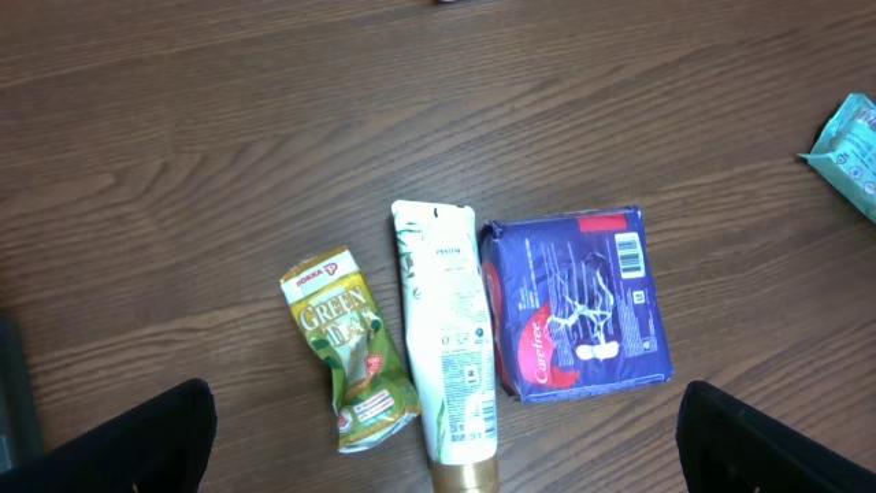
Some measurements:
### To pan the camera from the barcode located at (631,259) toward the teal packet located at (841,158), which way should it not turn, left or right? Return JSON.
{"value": "left"}

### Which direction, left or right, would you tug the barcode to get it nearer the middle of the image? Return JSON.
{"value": "left"}

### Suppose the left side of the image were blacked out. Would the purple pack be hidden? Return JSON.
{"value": "no"}

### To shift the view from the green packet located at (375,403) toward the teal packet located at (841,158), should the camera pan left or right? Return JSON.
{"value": "right"}

